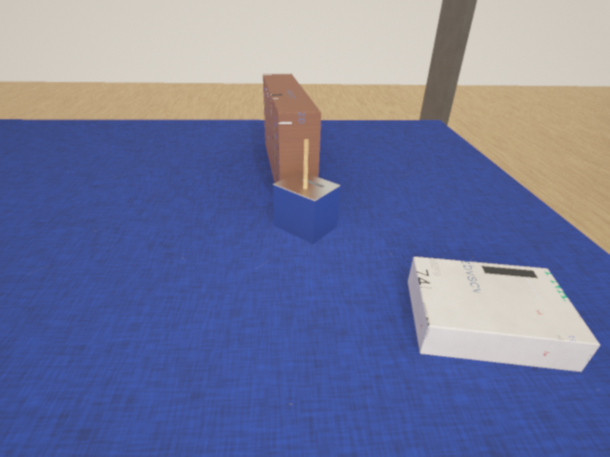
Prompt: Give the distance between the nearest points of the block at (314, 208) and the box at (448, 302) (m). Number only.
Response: 0.116

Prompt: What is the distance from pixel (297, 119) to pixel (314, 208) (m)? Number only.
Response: 0.117

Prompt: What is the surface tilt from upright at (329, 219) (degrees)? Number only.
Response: 0

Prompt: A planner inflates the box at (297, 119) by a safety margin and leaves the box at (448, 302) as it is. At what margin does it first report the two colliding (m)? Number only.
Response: 0.184

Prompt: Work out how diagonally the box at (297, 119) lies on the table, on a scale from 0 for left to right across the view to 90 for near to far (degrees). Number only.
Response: 80

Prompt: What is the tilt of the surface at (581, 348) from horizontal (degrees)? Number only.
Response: 90

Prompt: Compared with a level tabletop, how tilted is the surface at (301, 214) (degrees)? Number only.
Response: 90

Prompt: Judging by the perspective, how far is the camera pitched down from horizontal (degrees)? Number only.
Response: 33

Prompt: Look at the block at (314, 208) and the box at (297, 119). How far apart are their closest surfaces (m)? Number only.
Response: 0.013

